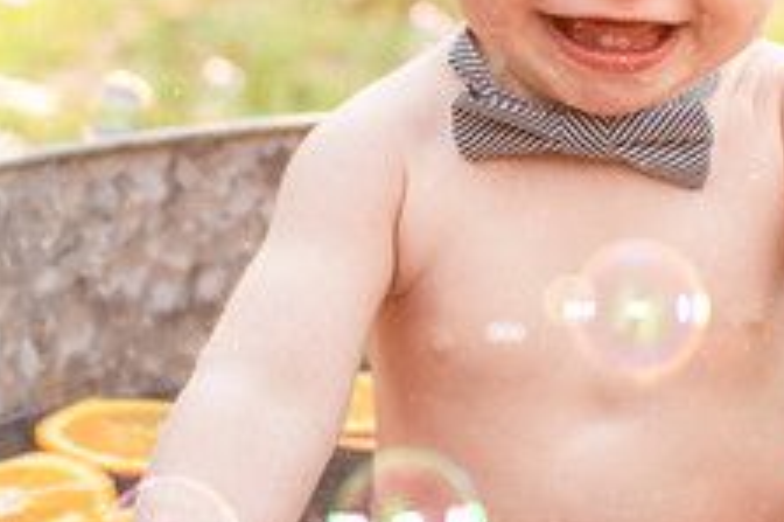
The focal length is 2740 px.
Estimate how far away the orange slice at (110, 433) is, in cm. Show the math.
Edges: (33, 437), (159, 437)
Actual size: about 9.2 cm
Size in pixels = 159 - 33 = 126 px
Distance from the camera = focal length * actual size / size in pixels = 2740 * 9.2 / 126 = 200.1 cm
